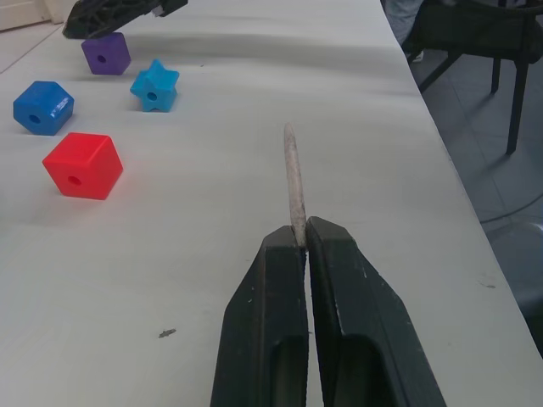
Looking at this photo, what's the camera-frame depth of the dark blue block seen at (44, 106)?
approx. 9.2 inches
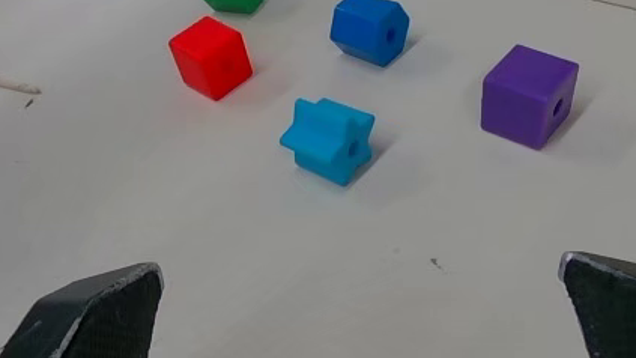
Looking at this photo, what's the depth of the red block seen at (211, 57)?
approx. 11.6 inches
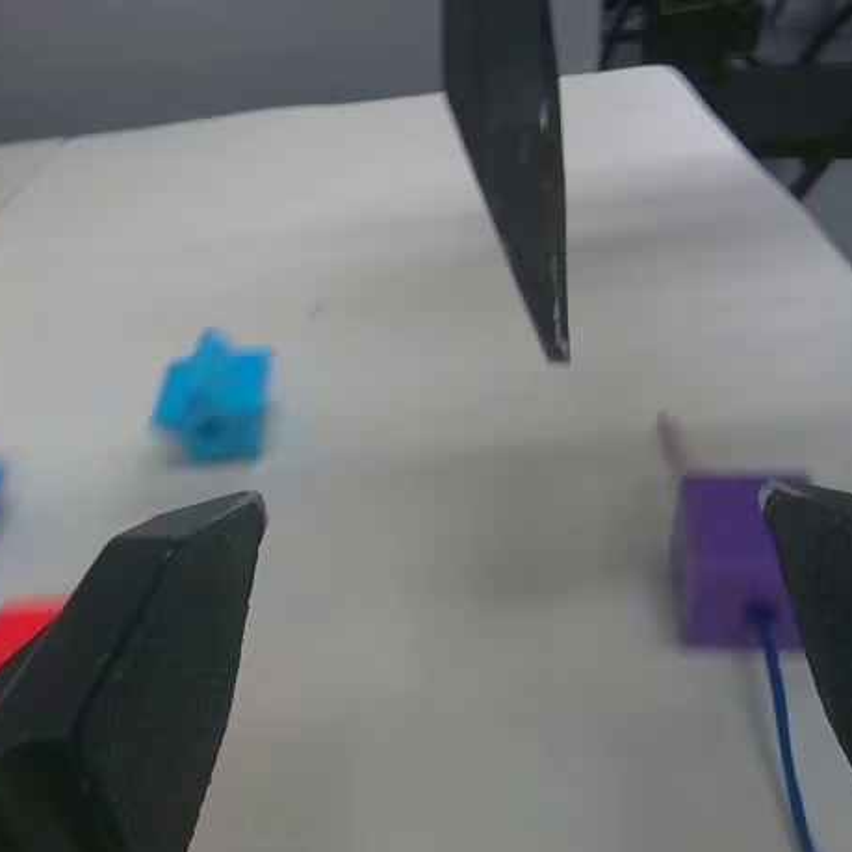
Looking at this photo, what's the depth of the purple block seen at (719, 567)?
approx. 5.9 inches
